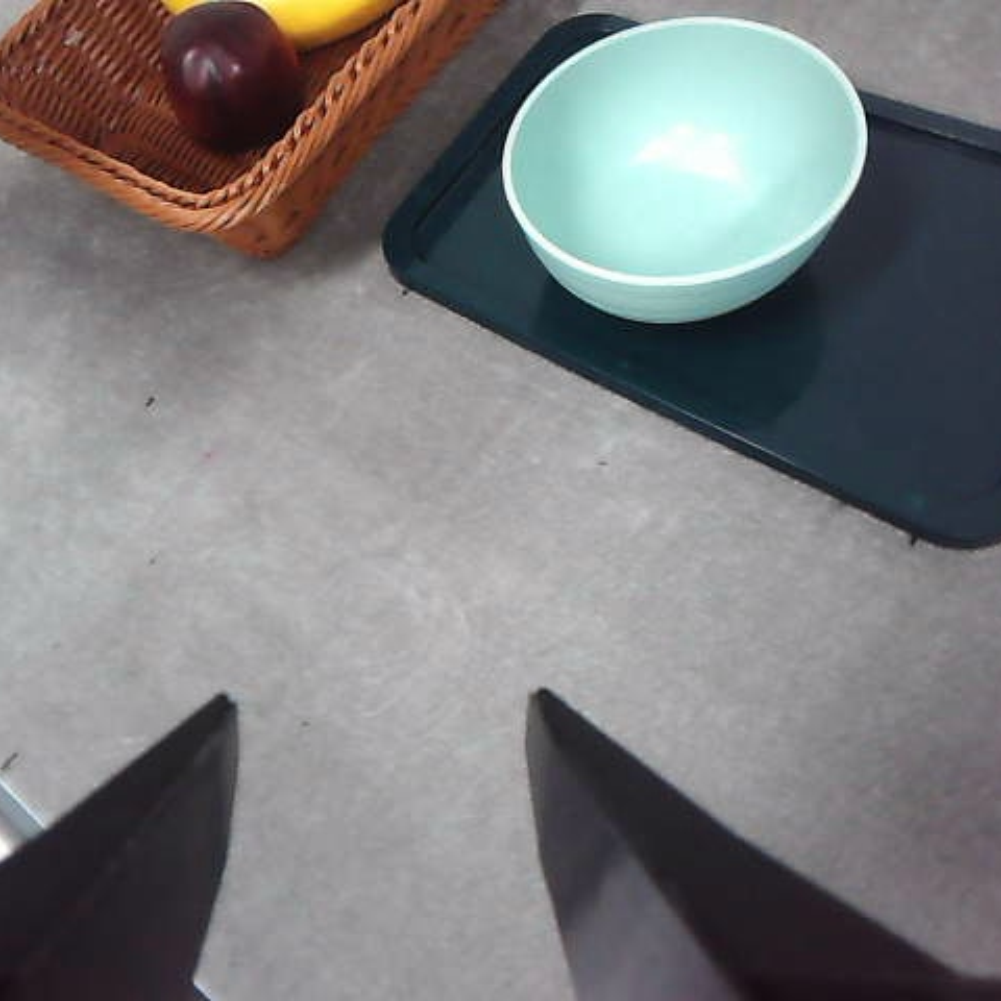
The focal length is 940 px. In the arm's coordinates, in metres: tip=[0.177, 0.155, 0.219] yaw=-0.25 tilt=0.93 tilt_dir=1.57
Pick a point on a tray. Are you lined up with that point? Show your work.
Tray: at (883, 399)
Where the gripper would land if it went straight down: (572, 903)
Gap right in the image ≈ 0.122 m
Gap up in the image ≈ 0.158 m
Image right, in the arm's axes = (cos(yaw), sin(yaw)) = (cos(-0.25), sin(-0.25)) = (0.969, -0.247)
Image up, in the arm's axes = (-sin(yaw), cos(yaw)) = (0.247, 0.969)
Move = gap right × image right + gap up × image up = 0.122 × (0.969, -0.247) + 0.158 × (0.247, 0.969) = (0.157, 0.123) m
Target = tip + move = (0.177, 0.155) + (0.157, 0.123) = (0.334, 0.278) m
Length of the move = √(0.157² + 0.123²) = 0.199 m
Lined up (within 0.02 m)? 0.199 ≥ 0.02, so no
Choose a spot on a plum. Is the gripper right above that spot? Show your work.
Plum: at (230, 69)
Where the gripper would land if it went straight down: (572, 903)
Gap right in the image ≈ -0.106 m
Gap up in the image ≈ 0.327 m
Image right, in the arm's axes = (cos(yaw), sin(yaw)) = (cos(-0.25), sin(-0.25)) = (0.969, -0.247)
Image up, in the arm's axes = (-sin(yaw), cos(yaw)) = (0.247, 0.969)
Move = gap right × image right + gap up × image up = -0.106 × (0.969, -0.247) + 0.327 × (0.247, 0.969) = (-0.022, 0.343) m
Target = tip + move = (0.177, 0.155) + (-0.022, 0.343) = (0.155, 0.498) m
Length of the move = √((-0.022)² + 0.343²) = 0.344 m
Lined up (within 0.02 m)? 0.344 ≥ 0.02, so no
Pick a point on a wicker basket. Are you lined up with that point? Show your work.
Wicker basket: at (113, 115)
Where the gripper would land if it went straight down: (572, 903)
Gap right in the image ≈ -0.192 m
Gap up in the image ≈ 0.373 m
Image right, in the arm's axes = (cos(yaw), sin(yaw)) = (cos(-0.25), sin(-0.25)) = (0.969, -0.247)
Image up, in the arm's axes = (-sin(yaw), cos(yaw)) = (0.247, 0.969)
Move = gap right × image right + gap up × image up = -0.192 × (0.969, -0.247) + 0.373 × (0.247, 0.969) = (-0.094, 0.409) m
Target = tip + move = (0.177, 0.155) + (-0.094, 0.409) = (0.083, 0.564) m
Length of the move = √((-0.094)² + 0.409²) = 0.420 m
Lined up (within 0.02 m)? 0.420 ≥ 0.02, so no
